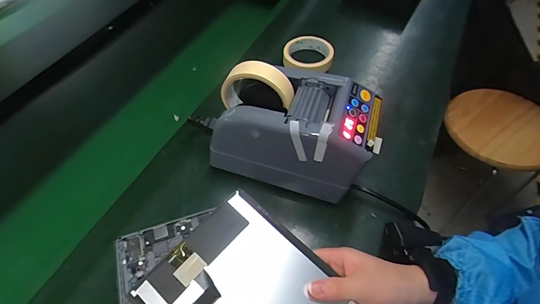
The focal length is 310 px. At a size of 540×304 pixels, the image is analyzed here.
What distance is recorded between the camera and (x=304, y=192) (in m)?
0.441

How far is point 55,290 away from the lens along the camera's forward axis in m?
0.381

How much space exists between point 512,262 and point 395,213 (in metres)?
0.136

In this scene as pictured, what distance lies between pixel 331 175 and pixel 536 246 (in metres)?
0.239

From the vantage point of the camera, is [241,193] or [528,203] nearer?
[241,193]

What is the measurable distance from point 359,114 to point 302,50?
0.323 metres

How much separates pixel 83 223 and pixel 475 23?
0.934 meters

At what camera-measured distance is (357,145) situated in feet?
1.150

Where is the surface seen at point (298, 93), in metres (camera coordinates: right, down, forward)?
(0.036, -0.074, 0.398)

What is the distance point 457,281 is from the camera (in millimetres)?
341

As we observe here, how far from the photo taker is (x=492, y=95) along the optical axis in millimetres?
939

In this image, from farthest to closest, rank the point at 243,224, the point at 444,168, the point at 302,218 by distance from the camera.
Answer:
the point at 444,168
the point at 302,218
the point at 243,224

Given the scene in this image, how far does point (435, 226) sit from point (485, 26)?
0.746m

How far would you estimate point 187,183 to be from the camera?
1.543 ft

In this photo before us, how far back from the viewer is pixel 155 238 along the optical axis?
395 millimetres

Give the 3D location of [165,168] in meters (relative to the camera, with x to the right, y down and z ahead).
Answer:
(-0.162, 0.026, 0.488)

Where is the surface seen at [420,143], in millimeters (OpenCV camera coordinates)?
(243, -13, 509)

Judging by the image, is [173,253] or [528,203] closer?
[173,253]

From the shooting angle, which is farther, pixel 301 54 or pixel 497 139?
pixel 497 139

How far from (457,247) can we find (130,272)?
0.388 m

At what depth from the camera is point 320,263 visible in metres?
0.350

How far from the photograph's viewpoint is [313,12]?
0.836 metres

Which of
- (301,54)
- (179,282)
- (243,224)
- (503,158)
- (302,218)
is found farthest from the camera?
(503,158)
